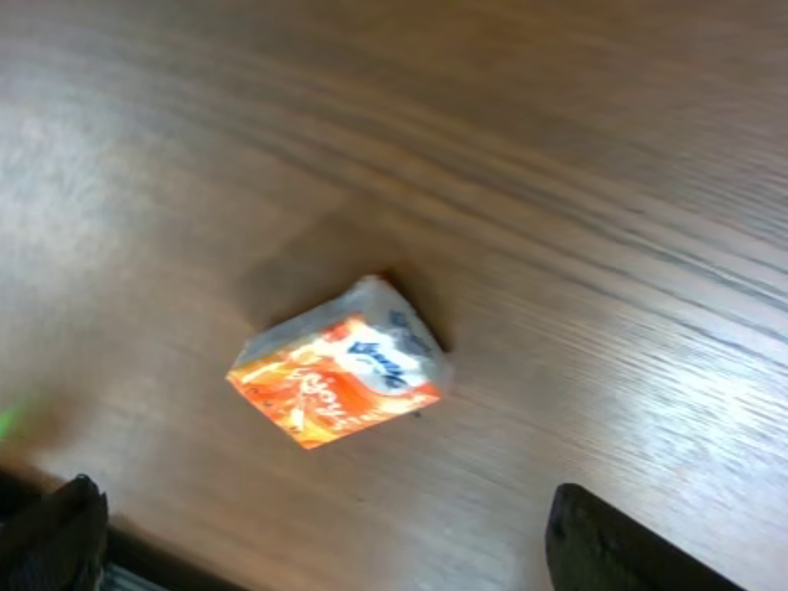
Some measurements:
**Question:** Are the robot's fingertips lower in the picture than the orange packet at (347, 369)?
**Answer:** yes

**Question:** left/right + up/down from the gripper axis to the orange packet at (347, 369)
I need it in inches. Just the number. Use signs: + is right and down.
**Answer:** (0.3, 1.6)

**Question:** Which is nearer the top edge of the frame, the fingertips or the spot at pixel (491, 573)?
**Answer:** the fingertips

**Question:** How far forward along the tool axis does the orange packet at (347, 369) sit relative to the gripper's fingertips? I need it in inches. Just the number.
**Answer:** 4.4

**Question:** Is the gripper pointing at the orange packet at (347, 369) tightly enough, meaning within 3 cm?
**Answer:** no

